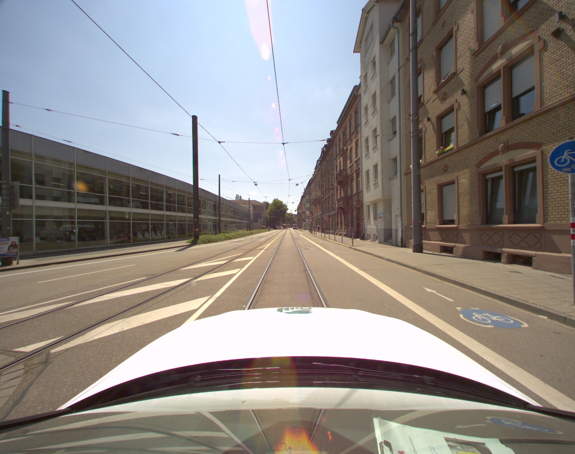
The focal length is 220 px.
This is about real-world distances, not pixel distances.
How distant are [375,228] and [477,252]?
993 cm

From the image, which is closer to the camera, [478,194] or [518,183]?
[518,183]

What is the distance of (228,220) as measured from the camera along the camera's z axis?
4444 cm

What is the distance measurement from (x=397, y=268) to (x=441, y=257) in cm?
275

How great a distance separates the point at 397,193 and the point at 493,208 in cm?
658

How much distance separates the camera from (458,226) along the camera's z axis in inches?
367

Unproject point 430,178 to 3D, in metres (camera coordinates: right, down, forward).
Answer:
(7.19, -2.44, 11.13)

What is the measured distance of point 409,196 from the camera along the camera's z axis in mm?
13160

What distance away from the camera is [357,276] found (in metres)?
6.44

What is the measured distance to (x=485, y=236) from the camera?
317 inches

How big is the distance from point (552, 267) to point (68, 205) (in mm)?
23990

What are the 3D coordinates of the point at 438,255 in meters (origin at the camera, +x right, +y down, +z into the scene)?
(6.46, 1.32, 9.48)

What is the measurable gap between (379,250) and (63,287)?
1303cm

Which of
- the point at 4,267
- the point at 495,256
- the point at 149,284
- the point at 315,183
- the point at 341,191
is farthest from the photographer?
the point at 315,183

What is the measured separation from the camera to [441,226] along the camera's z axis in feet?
33.5

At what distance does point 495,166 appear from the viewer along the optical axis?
7.58 meters

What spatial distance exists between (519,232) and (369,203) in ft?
41.9

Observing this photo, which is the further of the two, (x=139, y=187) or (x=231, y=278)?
(x=139, y=187)

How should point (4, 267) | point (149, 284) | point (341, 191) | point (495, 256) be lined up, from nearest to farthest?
point (149, 284), point (495, 256), point (4, 267), point (341, 191)

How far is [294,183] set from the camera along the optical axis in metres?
37.5

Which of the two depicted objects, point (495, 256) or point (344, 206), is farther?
point (344, 206)

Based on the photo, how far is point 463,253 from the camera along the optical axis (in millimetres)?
9009

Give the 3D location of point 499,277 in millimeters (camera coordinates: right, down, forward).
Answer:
(5416, 1339, 5605)
